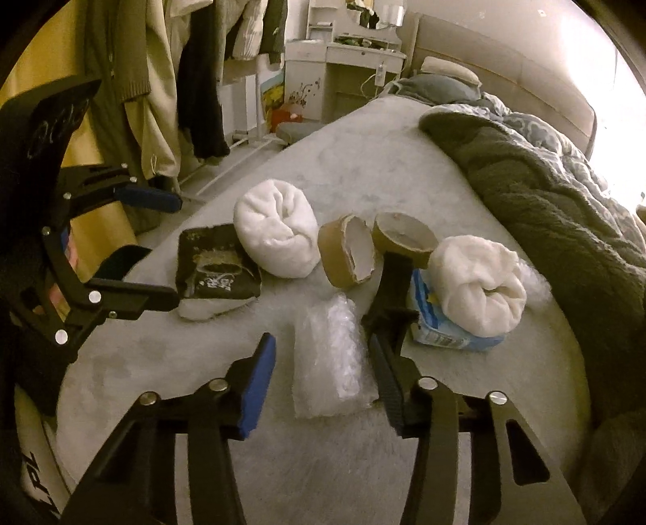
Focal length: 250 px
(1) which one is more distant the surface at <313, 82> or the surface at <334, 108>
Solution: surface at <334, 108>
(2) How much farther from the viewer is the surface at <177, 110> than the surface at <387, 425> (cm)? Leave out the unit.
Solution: 39.0
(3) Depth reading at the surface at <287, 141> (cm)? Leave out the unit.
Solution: 123.8
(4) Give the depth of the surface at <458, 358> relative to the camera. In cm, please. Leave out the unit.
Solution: 13.8
